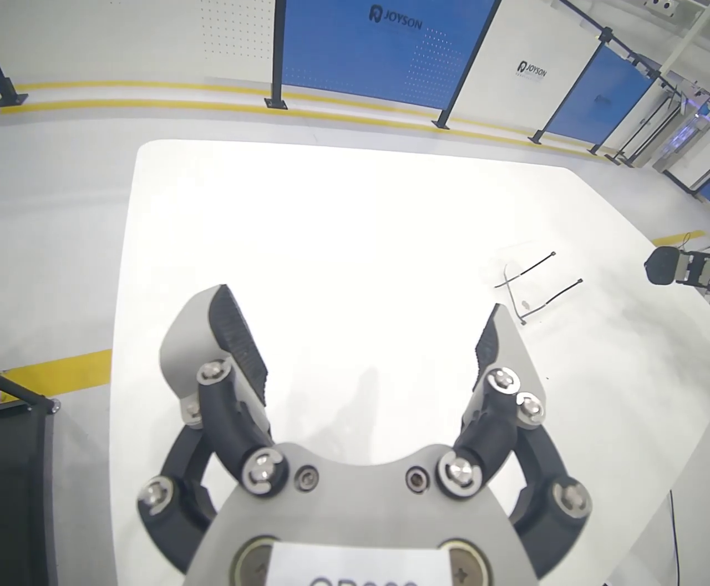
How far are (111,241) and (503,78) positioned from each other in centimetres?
302.2

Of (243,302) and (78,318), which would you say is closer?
(243,302)

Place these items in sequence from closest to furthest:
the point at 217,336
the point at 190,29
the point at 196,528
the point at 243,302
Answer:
the point at 196,528 < the point at 217,336 < the point at 243,302 < the point at 190,29

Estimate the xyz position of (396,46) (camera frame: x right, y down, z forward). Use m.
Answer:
(0.232, -1.683, 1.728)

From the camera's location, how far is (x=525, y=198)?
1.705 ft

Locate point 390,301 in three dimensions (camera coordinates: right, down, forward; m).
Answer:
(0.031, 0.009, 0.283)

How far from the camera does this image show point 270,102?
1729 mm

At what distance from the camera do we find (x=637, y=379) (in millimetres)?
310

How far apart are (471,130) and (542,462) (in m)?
3.07

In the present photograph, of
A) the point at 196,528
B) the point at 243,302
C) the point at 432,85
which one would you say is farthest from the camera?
the point at 432,85

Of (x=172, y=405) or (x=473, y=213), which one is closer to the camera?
(x=172, y=405)

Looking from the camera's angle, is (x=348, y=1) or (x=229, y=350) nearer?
(x=229, y=350)

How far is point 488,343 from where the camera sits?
0.10 metres

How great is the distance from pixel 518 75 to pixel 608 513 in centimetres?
315.9

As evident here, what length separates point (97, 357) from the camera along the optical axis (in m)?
0.66

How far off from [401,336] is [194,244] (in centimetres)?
22.6

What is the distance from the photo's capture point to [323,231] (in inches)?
12.57

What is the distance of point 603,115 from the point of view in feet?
9.59

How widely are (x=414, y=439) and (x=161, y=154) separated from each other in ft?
1.44

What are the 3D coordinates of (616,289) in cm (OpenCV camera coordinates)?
(42.3, -0.5, 41.8)

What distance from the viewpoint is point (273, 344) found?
8.77 inches

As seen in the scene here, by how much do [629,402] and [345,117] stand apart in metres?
2.23

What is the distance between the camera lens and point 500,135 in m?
2.66
